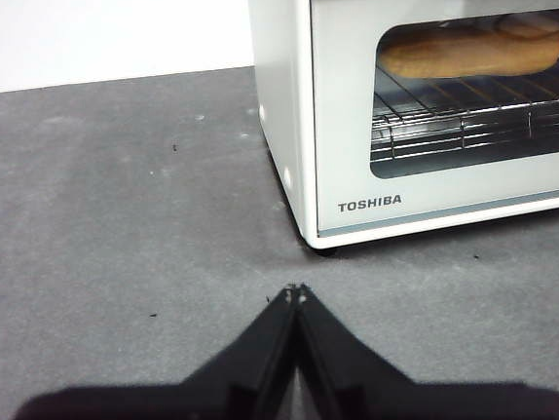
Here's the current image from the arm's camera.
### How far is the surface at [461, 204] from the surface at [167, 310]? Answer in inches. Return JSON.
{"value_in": 8.0}

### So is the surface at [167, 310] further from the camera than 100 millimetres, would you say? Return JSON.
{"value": true}

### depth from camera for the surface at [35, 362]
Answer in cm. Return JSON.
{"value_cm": 25.9}

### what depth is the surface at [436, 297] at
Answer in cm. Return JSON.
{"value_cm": 27.3}

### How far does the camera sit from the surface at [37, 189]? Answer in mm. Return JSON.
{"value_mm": 424}

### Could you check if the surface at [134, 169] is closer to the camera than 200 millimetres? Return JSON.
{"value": false}

